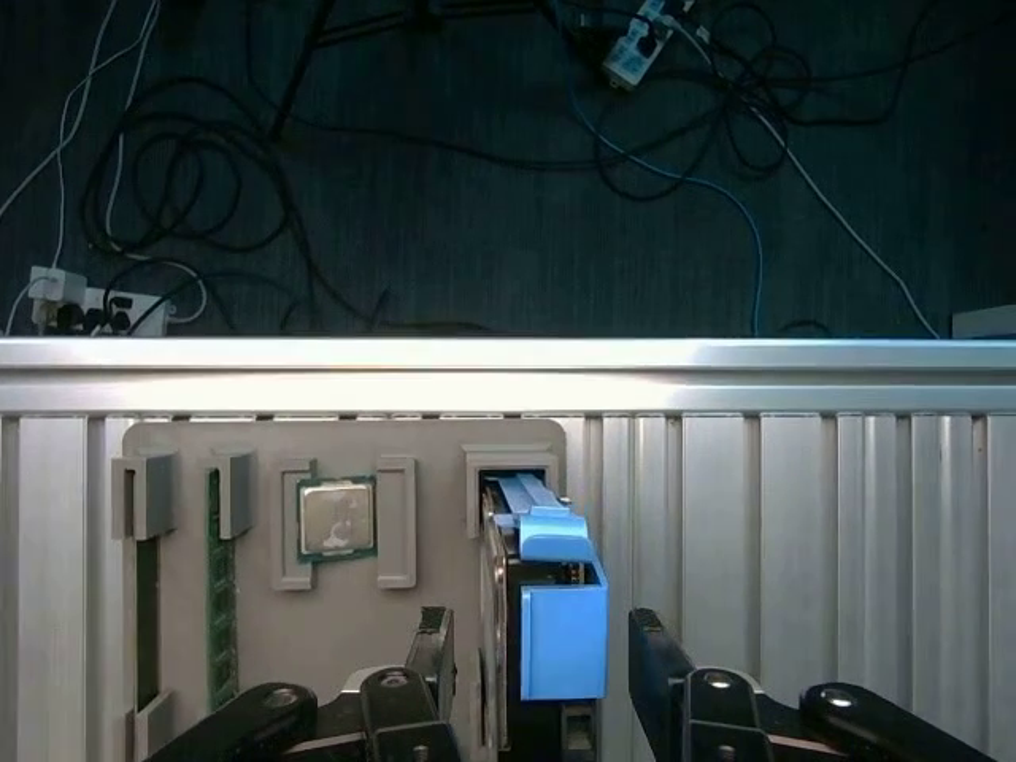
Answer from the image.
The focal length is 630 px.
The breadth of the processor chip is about 1.3 inches.
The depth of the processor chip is 11.3 inches.
